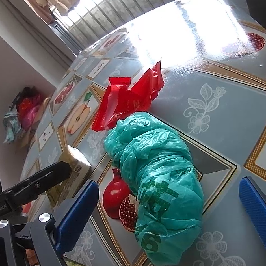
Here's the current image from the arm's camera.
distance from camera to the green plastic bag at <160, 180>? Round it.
About 3 inches from the camera.
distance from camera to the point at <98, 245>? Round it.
About 6 inches from the camera.
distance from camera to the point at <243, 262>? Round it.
About 3 inches from the camera.
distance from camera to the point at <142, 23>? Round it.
About 17 inches from the camera.
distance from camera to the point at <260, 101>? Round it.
About 5 inches from the camera.
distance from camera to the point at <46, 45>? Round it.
About 49 inches from the camera.
